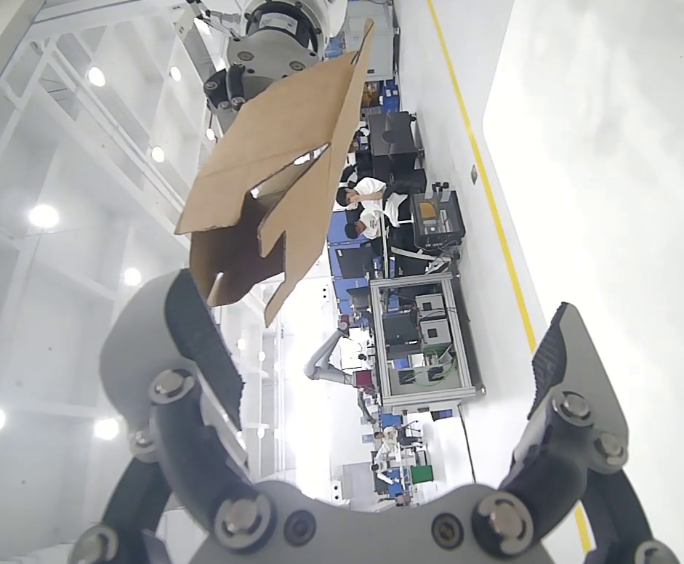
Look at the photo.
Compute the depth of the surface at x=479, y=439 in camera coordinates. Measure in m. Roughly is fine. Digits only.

3.16

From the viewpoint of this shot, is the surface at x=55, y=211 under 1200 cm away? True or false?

true

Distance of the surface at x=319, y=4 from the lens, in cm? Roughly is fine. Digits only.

30

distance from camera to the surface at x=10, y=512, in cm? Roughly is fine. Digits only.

422

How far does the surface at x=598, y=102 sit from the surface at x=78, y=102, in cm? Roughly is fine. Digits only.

725

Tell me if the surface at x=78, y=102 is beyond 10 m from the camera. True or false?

false

